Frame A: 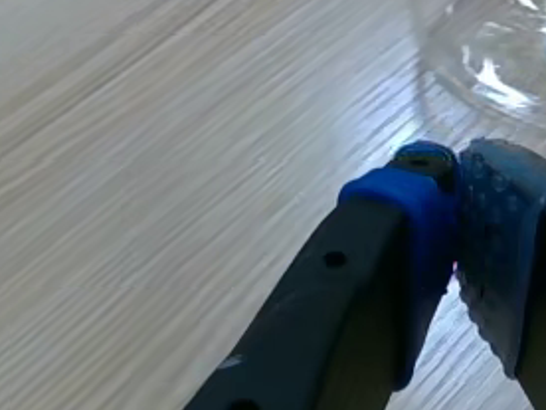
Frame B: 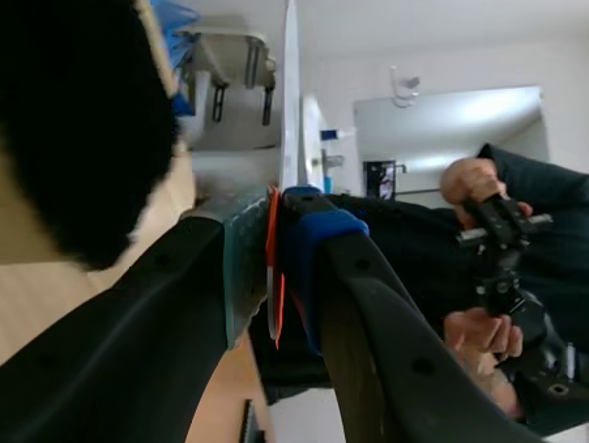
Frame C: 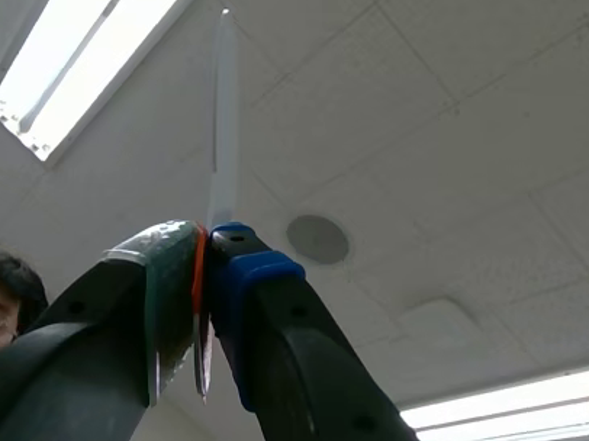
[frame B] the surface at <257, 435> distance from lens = 69.9 centimeters
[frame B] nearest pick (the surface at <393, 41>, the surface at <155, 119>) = The surface at <155, 119>
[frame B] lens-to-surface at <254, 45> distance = 190.9 centimeters
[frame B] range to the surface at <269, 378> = 87.4 centimeters
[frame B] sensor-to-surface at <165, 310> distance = 7.9 centimeters
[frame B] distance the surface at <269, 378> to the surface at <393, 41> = 166.9 centimeters
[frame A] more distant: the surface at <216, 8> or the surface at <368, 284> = The surface at <216, 8>
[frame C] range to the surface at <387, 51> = 129.7 centimeters
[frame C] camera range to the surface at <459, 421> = 216.0 centimeters
